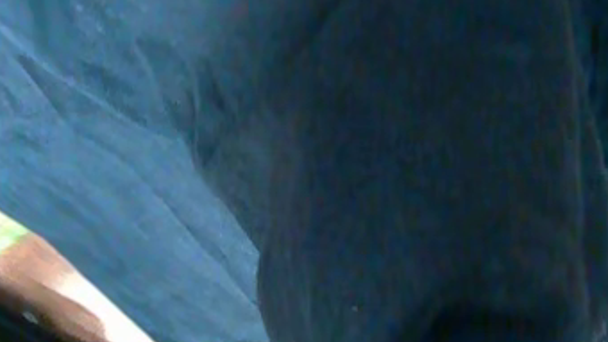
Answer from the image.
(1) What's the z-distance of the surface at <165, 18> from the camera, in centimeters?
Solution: 20.1 centimeters
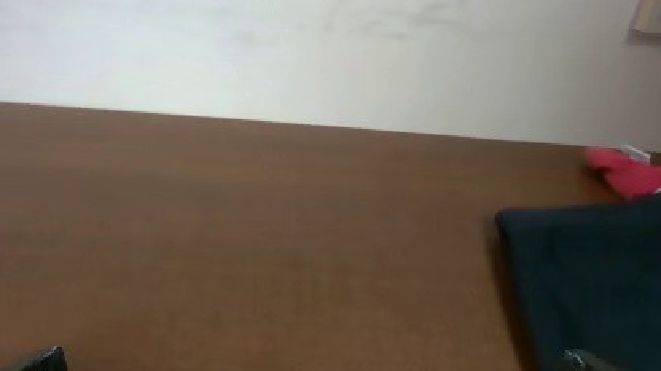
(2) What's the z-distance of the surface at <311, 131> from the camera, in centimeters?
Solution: 60.8 centimeters
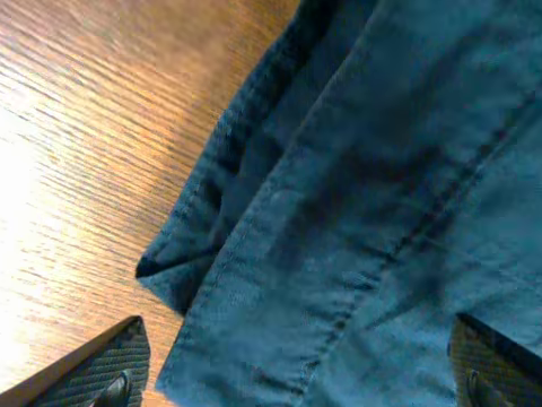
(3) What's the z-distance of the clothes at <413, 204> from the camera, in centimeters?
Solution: 8.8 centimeters
